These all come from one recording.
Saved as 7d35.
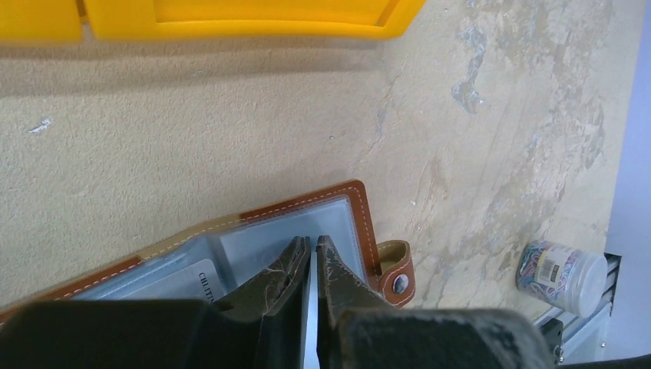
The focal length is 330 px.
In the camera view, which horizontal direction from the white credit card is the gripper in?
Right
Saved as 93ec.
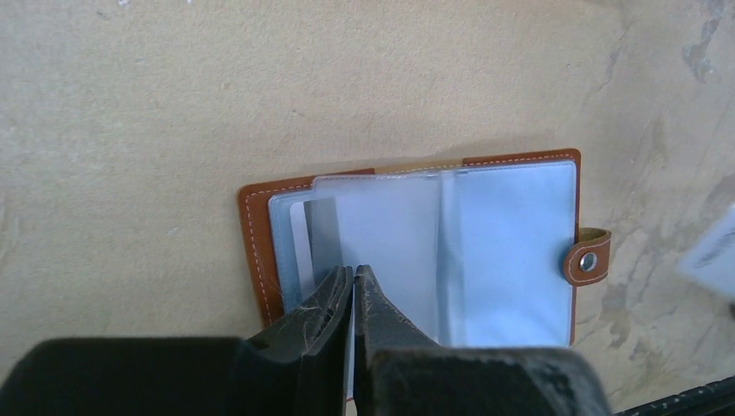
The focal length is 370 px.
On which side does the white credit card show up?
Right
